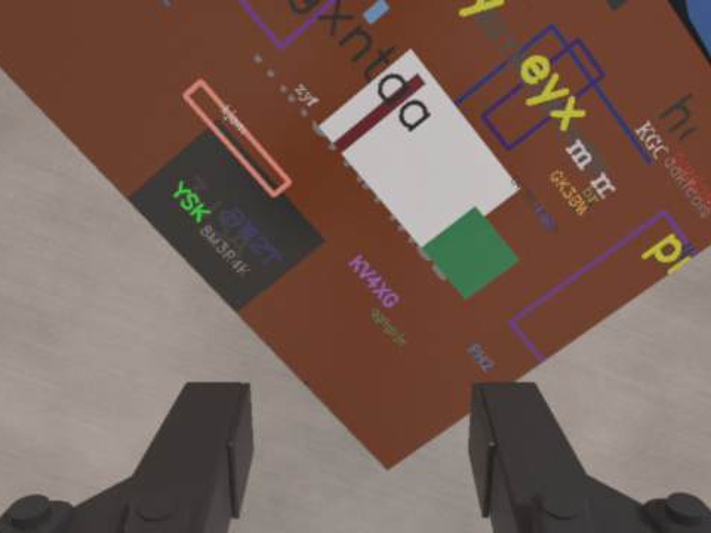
<question>how far apart the surface at 462,342 and the surface at 587,273
Answer in centimeters. A rough figure will do. Answer in a sentence.</question>
<answer>Measured point to point, the surface at 462,342 and the surface at 587,273 are 3 centimeters apart.</answer>
<question>how far apart the surface at 219,216 and the surface at 9,353
Answer in centimeters. A rough figure will do. Answer in a sentence.</question>
<answer>Measured point to point, the surface at 219,216 and the surface at 9,353 are 10 centimeters apart.</answer>
<question>how far apart the surface at 456,499 and the surface at 485,31
Answer in centimeters. A rough figure will do. Answer in a sentence.</question>
<answer>Measured point to point, the surface at 456,499 and the surface at 485,31 are 16 centimeters apart.</answer>
<question>Which is at less depth: the surface at 485,31 or the surface at 456,499? Answer in a sentence.</question>
<answer>Checking the surface at 485,31 against the surface at 456,499, the one with less depth is the surface at 485,31.</answer>
<question>In this picture, how far from the camera is the surface at 393,324 in centimeters? A rough figure will do. Answer in a sentence.</question>
<answer>In this image, the depth of the surface at 393,324 is roughly 19 centimeters.</answer>
<question>What's the z-distance of the surface at 462,342 from the camera in centimeters? A rough figure will do. Answer in a sentence.</question>
<answer>Relative to the camera, the surface at 462,342 sits at a depth of 20 centimeters.</answer>
<question>Tell me which of the surface at 219,216 and the surface at 9,353 sits nearer to the lens. Answer in a sentence.</question>
<answer>Of the two, the surface at 219,216 and the surface at 9,353, the one nearest the camera is the surface at 219,216.</answer>
<question>Judge whether the surface at 587,273 lies more than 9 centimeters away from the camera. Answer yes or no.</question>
<answer>Yes</answer>
